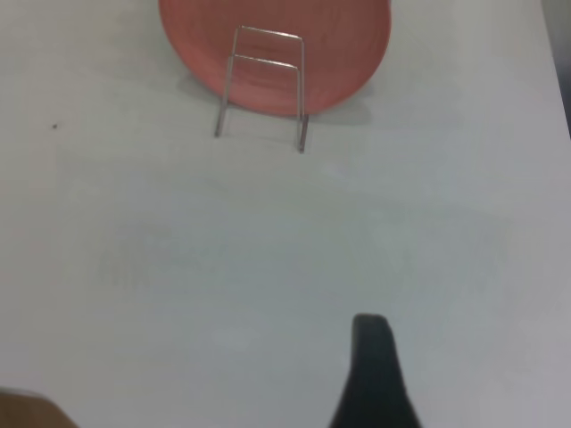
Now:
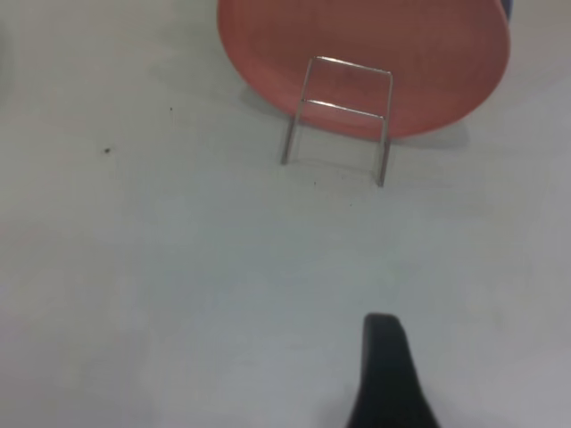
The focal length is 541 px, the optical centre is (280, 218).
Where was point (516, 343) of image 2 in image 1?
[422, 269]
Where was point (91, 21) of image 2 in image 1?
[42, 29]
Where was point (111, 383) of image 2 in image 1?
[53, 319]
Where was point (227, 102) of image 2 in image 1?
[165, 90]
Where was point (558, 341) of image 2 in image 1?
[457, 266]
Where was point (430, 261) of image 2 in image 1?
[346, 209]
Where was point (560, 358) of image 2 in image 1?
[460, 279]
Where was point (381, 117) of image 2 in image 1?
[298, 95]
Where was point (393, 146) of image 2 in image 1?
[310, 123]
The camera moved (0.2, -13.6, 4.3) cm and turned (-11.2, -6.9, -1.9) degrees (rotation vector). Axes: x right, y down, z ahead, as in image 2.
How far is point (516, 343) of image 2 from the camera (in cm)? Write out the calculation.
Same point in image 1: (422, 269)
Lens distortion: small
Without the rotation = (422, 269) rotated by (11.2, 6.9, 1.9) degrees = (494, 169)
Shift in y = 169 - 343 = -174 px
Pixels from centre = 169 - 218 = -49 px
Depth = (focal length × move down - pixels from centre × move ahead) / shift = (541 × (-13.6) - (-49) × 4.3) / (-174) = (-7357.6 - (-210.7)) / (-174) = -7146.9 / (-174) = 41.1 cm
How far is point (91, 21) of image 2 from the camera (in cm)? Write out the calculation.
Same point in image 1: (42, 29)
Lens distortion: small
Without the rotation = (42, 29) rotated by (11.2, 6.9, 1.9) degrees = (107, -95)
Shift in y = -95 - 21 = -116 px
Pixels from centre = -95 - 218 = -313 px
Depth = (focal length × move down - pixels from centre × move ahead) / shift = (541 × (-13.6) - (-313) × 4.3) / (-116) = (-7357.6 - (-1345.9)) / (-116) = -6011.7 / (-116) = 51.8 cm
